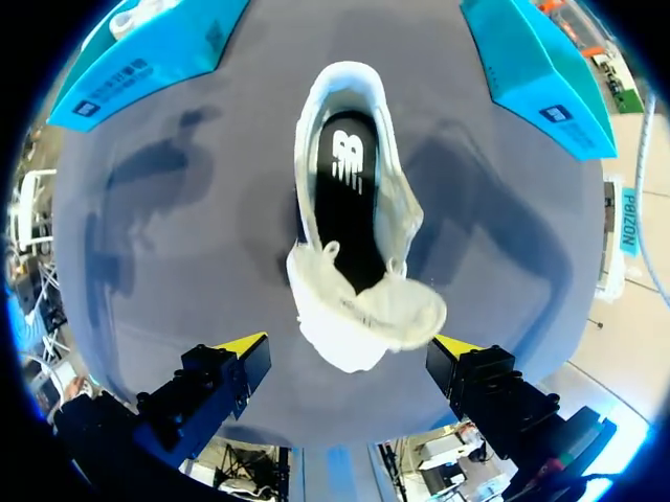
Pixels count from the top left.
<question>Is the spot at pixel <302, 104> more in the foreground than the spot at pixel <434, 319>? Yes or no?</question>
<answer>No.</answer>
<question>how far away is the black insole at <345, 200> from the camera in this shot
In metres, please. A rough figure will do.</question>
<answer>0.19</answer>
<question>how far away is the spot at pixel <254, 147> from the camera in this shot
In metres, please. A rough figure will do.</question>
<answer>0.21</answer>
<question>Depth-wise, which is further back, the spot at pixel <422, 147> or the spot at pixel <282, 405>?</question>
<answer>spot at pixel <282, 405></answer>
